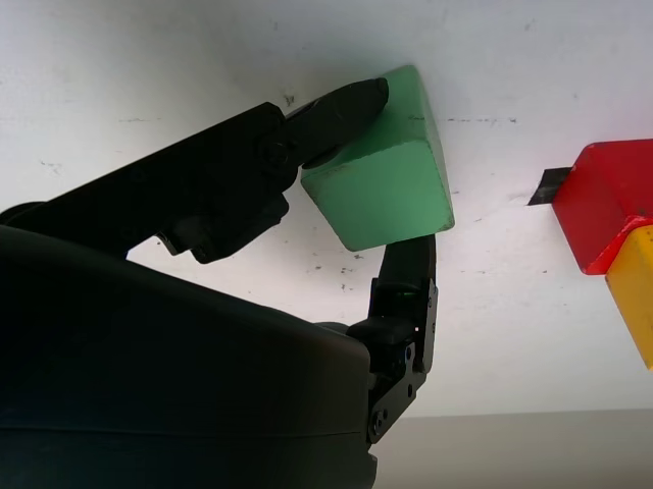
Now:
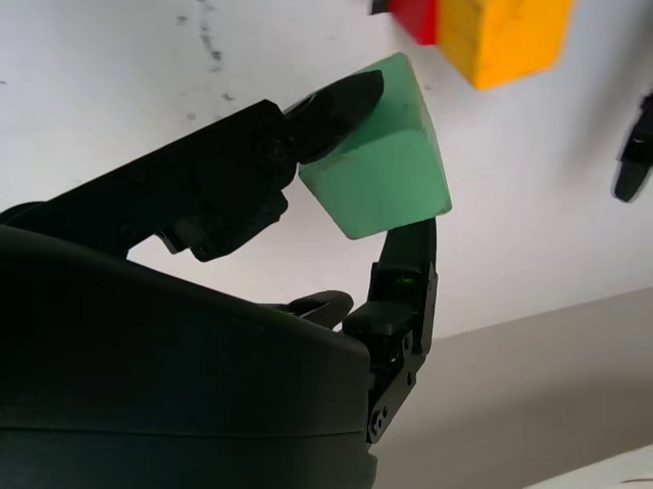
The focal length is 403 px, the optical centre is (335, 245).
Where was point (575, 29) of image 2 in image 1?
out of view
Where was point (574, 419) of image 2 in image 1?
out of view
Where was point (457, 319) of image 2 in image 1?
[549, 402]
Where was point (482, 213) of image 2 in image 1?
[605, 339]
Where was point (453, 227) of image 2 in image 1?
[568, 346]
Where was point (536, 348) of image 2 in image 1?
[635, 437]
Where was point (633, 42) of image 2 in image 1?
out of view
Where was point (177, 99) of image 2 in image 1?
[307, 256]
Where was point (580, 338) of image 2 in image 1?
out of view
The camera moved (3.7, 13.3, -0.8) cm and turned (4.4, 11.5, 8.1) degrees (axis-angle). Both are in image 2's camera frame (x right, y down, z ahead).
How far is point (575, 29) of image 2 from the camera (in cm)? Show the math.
Match in image 1: out of view, so can't triangulate
Estimated depth ≈ 30.3 cm
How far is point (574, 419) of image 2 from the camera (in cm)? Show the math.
Match in image 1: out of view, so can't triangulate
Estimated depth ≈ 80.8 cm
